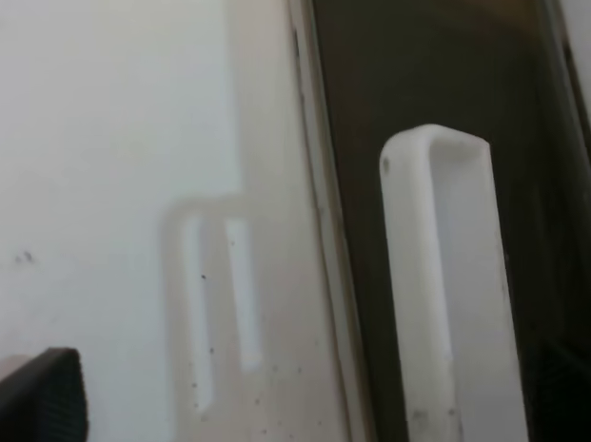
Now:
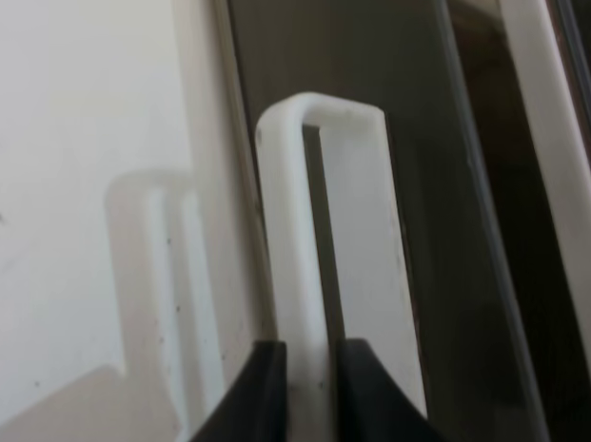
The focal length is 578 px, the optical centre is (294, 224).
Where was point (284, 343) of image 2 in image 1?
on the gripper
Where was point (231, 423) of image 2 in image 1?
on the gripper
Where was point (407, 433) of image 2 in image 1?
on the gripper
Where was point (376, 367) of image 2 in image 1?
on the gripper
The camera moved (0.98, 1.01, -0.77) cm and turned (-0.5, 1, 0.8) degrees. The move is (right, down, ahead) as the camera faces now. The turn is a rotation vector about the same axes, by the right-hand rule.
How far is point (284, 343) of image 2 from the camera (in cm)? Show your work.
Match in image 1: it moves with the camera, so can't triangulate
Depth by eye ≈ 11.2 cm
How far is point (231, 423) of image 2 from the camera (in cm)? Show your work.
Match in image 1: it moves with the camera, so can't triangulate
Depth by eye ≈ 8.6 cm
